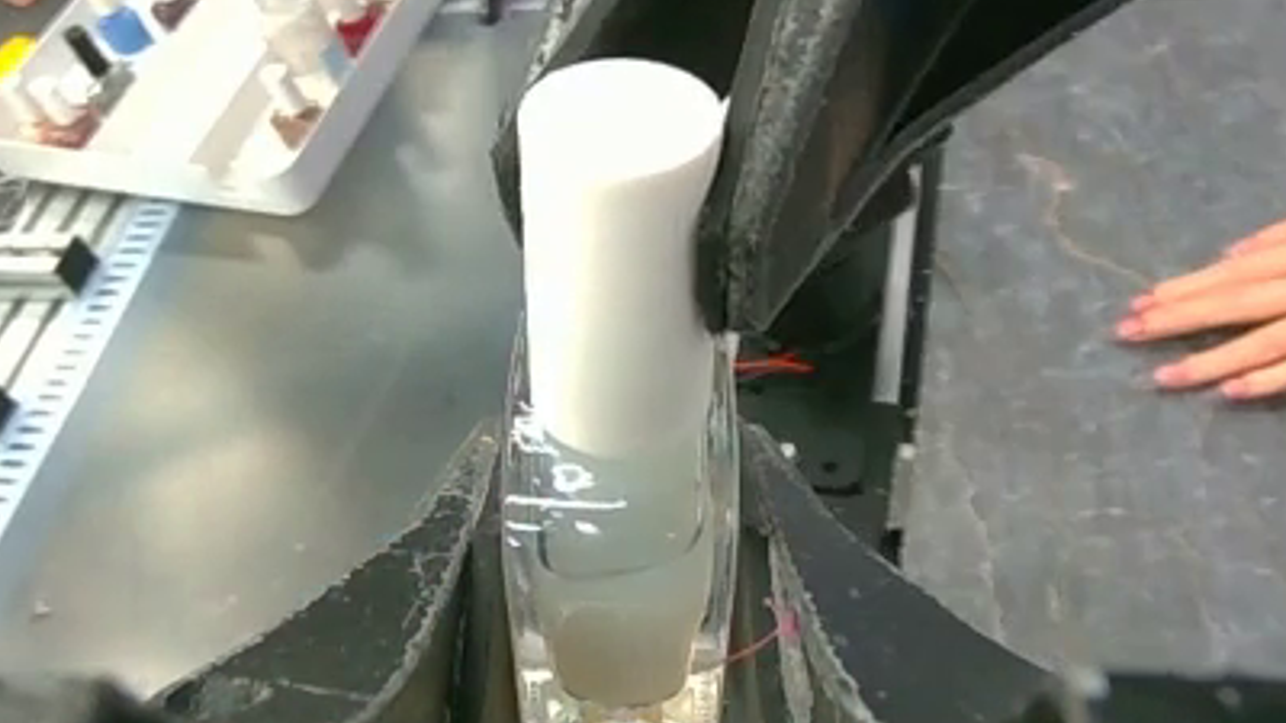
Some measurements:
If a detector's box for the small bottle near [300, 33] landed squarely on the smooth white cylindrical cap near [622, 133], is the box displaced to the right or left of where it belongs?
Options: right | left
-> right
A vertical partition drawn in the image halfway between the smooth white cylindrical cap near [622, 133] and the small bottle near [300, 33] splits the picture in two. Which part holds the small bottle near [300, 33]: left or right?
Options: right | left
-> left
